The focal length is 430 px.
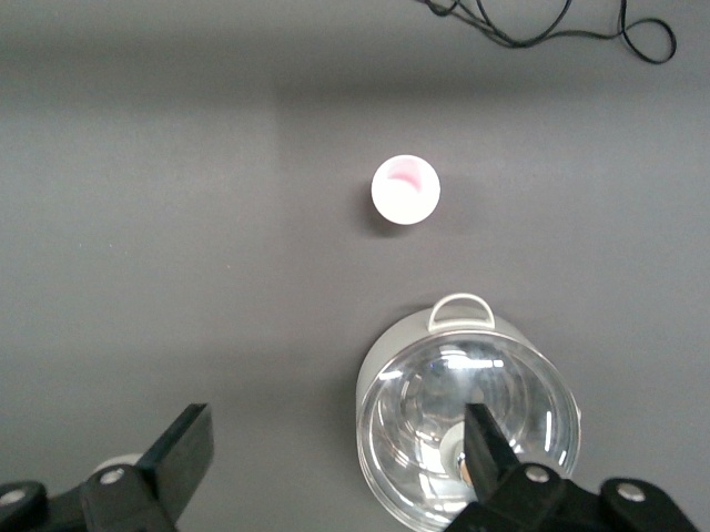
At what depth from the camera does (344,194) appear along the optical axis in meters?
0.569

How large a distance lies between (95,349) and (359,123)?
1.566 ft

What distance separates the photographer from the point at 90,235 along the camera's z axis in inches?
22.74

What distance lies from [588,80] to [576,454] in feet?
1.517

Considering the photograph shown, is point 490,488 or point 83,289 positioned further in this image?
point 83,289

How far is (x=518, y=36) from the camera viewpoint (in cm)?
54.8

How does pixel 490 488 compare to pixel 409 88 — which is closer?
pixel 490 488

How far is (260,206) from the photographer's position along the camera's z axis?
57.1cm

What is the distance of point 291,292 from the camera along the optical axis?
581 millimetres

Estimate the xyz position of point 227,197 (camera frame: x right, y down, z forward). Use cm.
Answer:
(-17.3, -9.3, 57.0)

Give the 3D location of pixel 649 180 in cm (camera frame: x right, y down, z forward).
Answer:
(38.5, -11.6, 56.2)

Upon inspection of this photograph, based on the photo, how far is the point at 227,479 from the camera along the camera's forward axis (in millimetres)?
609

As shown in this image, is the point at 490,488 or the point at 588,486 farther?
the point at 588,486

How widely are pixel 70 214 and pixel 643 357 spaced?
807 mm

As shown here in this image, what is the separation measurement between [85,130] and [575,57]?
2.127 feet

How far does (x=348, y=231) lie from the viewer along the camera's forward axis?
57.4 cm

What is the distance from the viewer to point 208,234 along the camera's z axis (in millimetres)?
575

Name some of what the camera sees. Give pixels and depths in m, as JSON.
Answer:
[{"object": "cup", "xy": [404, 188], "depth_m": 0.553}, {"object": "pot", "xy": [428, 388], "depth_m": 0.588}]
